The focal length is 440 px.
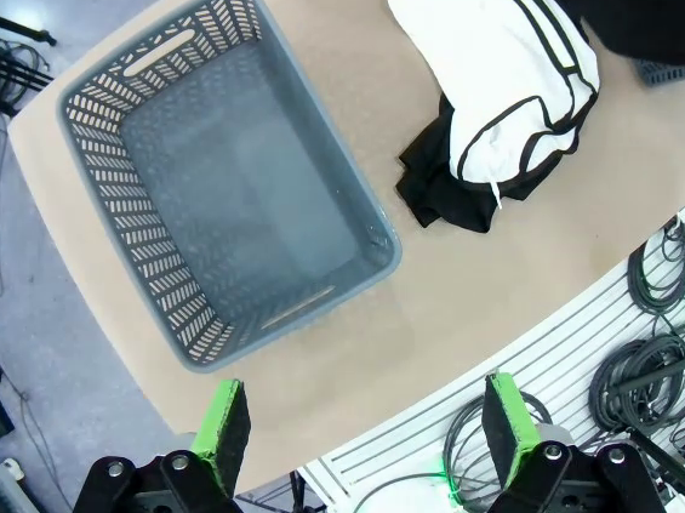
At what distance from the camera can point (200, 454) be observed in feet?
0.328

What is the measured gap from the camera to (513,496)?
0.079m

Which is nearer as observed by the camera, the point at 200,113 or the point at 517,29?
the point at 517,29

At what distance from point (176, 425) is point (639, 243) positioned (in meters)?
0.661

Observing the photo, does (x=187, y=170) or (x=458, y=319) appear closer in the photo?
(x=187, y=170)

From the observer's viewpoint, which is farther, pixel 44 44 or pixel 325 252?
pixel 44 44

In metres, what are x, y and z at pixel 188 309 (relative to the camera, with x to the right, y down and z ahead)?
(-0.159, 0.055, 0.433)

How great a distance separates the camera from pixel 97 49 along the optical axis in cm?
45.5

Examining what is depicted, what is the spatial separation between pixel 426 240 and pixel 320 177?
5.45 inches

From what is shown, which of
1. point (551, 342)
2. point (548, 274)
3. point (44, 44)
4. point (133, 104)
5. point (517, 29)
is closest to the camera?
point (517, 29)

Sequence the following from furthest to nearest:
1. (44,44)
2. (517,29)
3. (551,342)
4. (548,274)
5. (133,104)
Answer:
1. (44,44)
2. (551,342)
3. (548,274)
4. (133,104)
5. (517,29)

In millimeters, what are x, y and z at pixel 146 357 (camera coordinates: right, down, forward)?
(-244, 125, 499)

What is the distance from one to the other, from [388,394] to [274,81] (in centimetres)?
38.9

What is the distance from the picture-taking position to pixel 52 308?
1.338 metres

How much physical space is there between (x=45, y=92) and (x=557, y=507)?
2.105 ft

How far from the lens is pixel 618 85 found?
0.479 metres

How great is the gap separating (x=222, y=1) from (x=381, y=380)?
446 mm

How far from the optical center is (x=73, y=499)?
142.4 centimetres

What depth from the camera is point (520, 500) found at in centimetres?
7.7

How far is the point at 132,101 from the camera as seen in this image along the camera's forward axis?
0.440 m

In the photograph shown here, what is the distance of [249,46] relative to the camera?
45.7cm

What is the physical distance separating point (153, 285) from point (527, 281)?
0.419 metres

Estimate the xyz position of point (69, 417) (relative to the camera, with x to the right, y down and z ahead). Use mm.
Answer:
(-1050, 623, 1383)
